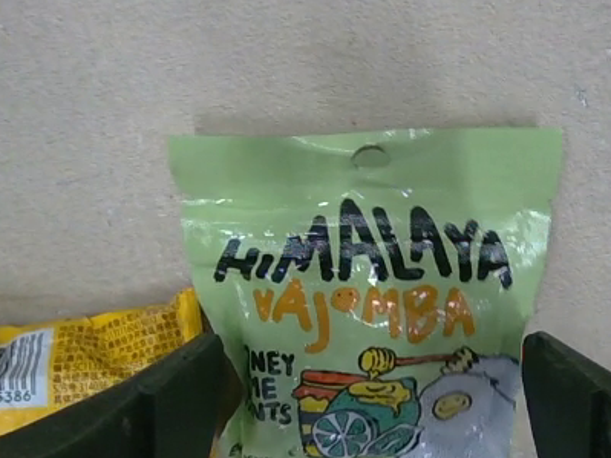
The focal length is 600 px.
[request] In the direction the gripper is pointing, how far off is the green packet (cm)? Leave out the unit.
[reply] 1.0
